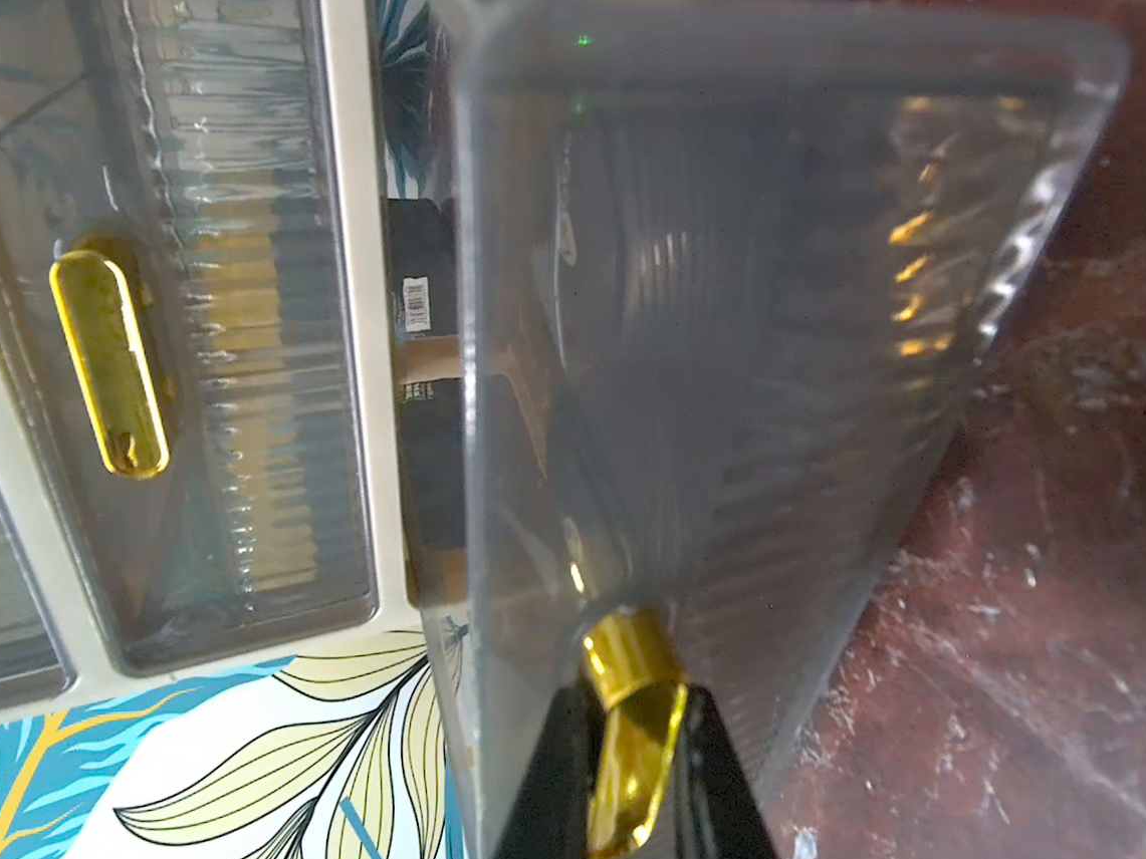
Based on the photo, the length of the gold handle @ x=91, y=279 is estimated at 2.2 inches.
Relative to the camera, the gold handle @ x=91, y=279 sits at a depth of 5.7 inches.
